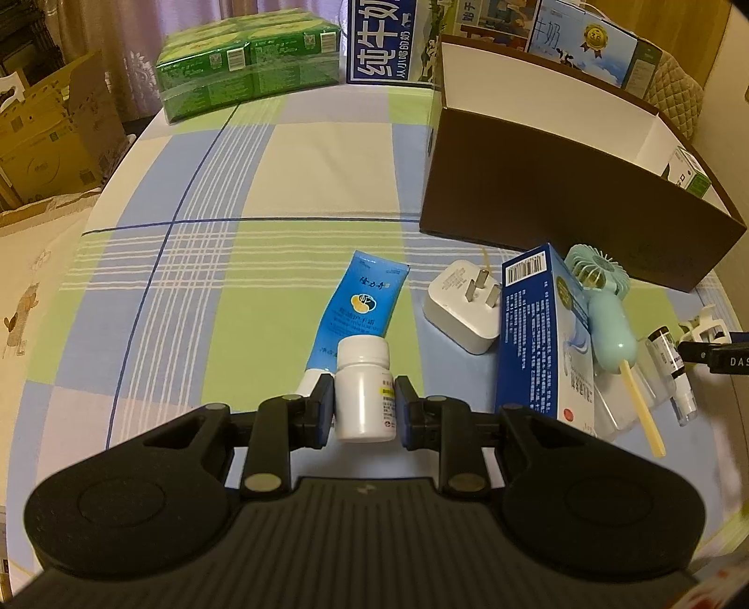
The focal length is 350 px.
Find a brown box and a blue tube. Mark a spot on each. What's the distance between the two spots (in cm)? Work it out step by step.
Brown box: pixel (539, 153), depth: about 20.7 cm
Blue tube: pixel (363, 303), depth: about 24.8 cm
Difference across the image: about 16.1 cm
Depth difference = 24.8 - 20.7 = 4.1 cm
Straight-line distance = sqrt(difference across the image^2 + depth difference^2) = sqrt(16.1^2 + 4.1^2) = 16.6 cm
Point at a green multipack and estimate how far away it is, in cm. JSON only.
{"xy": [211, 66], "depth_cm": 35.5}
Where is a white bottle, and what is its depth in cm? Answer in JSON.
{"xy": [365, 398], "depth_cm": 13.7}
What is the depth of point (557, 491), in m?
0.052
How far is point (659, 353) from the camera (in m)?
0.221
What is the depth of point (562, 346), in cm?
16.7
